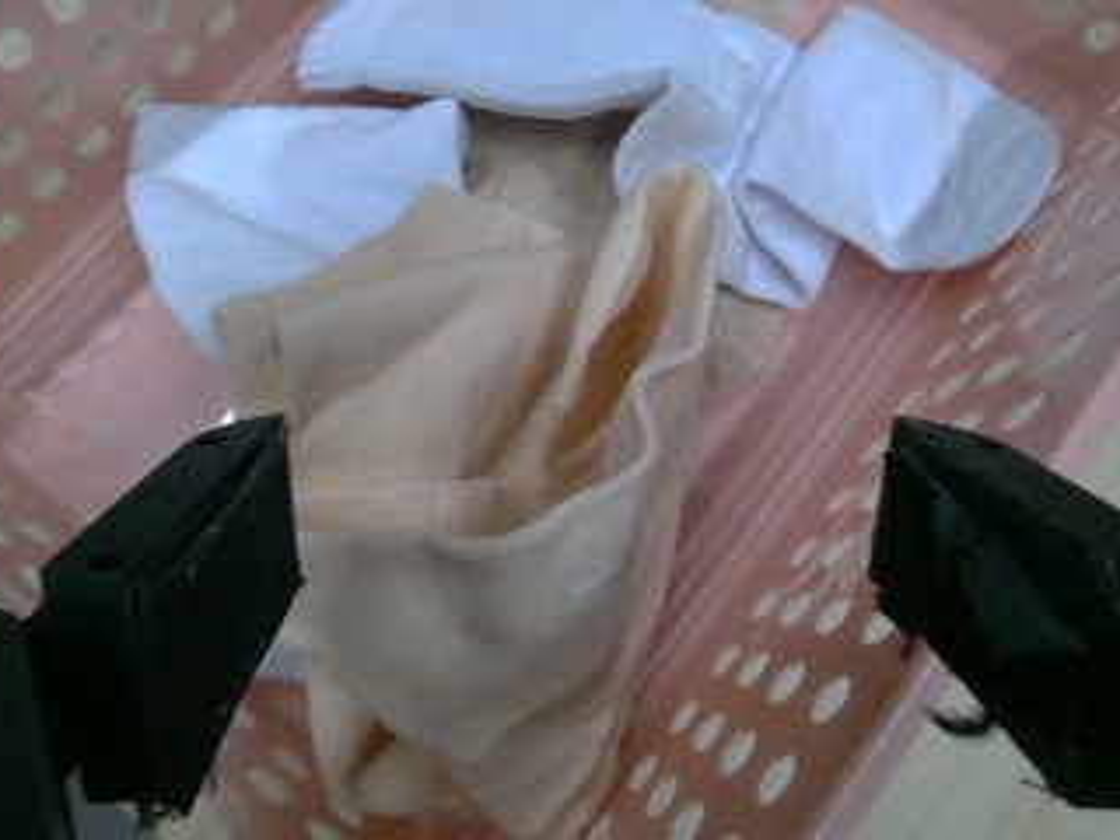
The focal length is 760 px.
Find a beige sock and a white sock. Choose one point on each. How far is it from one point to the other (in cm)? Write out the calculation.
Beige sock: at (477, 362), depth ≈ 15.0 cm
White sock: at (901, 148), depth ≈ 20.5 cm
Offset across the image ≈ 12.8 cm
Depth offset = 20.5 - 15.0 = 5.5 cm
Distance = √(offset across the image² + depth offset²) = √(12.8² + 5.5²) = 13.9 cm
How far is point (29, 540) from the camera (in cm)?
16.2
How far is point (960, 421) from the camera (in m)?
0.151
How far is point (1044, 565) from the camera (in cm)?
7.0
